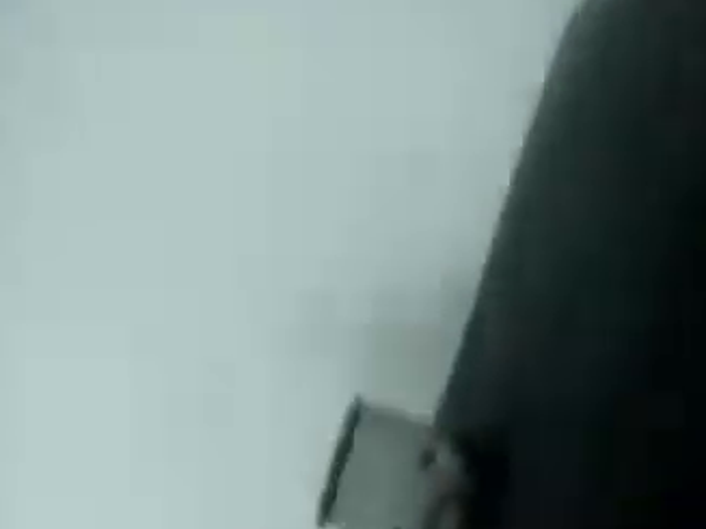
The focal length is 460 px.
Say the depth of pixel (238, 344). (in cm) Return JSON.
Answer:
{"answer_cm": 59}
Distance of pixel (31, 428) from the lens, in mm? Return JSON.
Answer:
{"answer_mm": 691}
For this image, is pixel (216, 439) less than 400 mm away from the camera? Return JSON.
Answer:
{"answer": false}
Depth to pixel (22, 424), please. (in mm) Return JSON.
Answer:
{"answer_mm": 695}
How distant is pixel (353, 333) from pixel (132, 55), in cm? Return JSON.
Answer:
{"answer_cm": 52}
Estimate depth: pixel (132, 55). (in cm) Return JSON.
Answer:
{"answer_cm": 56}
